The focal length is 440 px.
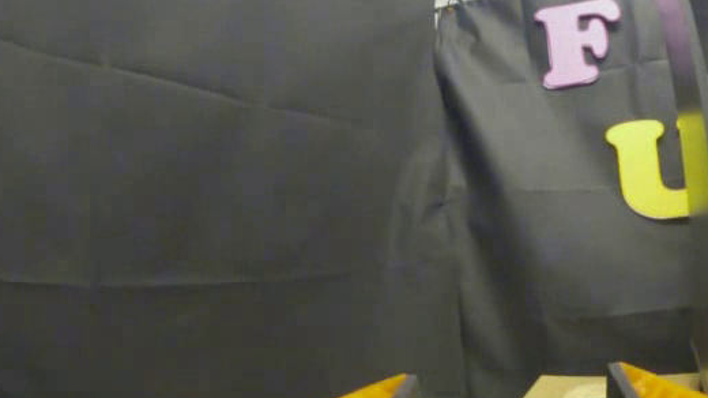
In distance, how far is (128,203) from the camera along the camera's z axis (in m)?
0.669

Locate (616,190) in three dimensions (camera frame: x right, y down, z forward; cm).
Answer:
(69.7, -1.2, 101.2)

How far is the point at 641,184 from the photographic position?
0.972 metres

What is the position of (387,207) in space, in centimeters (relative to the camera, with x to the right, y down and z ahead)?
(8.6, 2.6, 113.8)

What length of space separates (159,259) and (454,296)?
856mm

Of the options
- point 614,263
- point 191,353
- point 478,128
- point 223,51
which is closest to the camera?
point 191,353

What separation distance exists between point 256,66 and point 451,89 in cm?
72.3

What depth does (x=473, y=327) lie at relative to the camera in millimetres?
1192

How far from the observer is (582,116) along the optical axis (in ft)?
3.670

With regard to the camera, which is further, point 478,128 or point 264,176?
point 478,128

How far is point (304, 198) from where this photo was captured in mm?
956

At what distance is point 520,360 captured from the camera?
1.101 m

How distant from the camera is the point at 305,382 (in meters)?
0.859

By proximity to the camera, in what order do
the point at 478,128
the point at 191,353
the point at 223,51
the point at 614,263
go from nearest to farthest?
1. the point at 191,353
2. the point at 223,51
3. the point at 614,263
4. the point at 478,128

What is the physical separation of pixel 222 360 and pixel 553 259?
0.871 m

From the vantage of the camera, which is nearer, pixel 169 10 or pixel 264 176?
pixel 169 10

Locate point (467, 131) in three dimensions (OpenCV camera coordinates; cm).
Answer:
(35.1, -23.8, 130.1)

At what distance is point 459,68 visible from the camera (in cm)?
137.0

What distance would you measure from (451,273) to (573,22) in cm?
101.6

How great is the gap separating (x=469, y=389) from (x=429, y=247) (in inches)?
20.76

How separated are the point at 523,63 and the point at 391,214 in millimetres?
712

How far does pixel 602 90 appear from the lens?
1099 mm

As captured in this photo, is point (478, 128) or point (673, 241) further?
point (478, 128)
